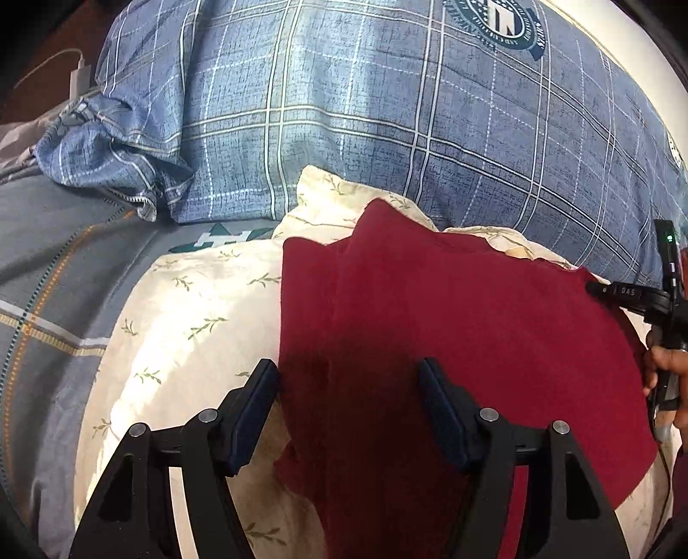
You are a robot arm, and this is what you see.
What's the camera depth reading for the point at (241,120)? Approximately 182 mm.
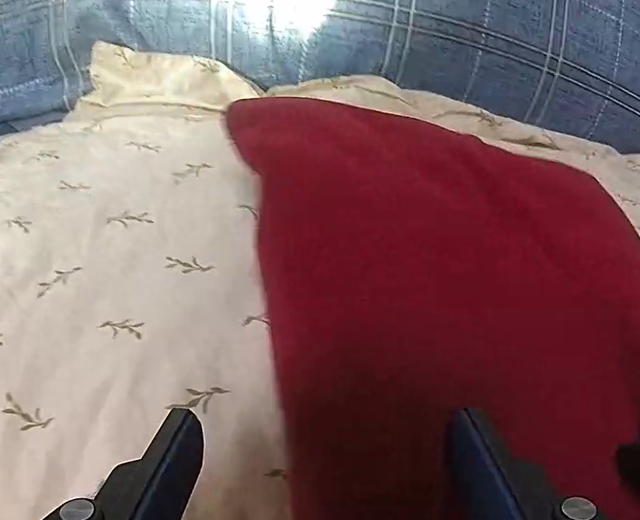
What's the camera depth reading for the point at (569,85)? Approximately 464 mm.
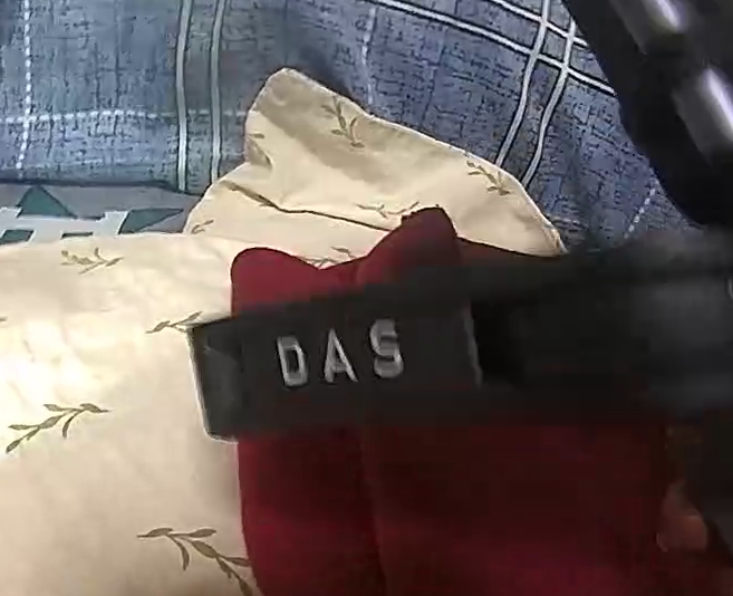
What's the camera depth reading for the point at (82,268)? Approximately 189 mm.
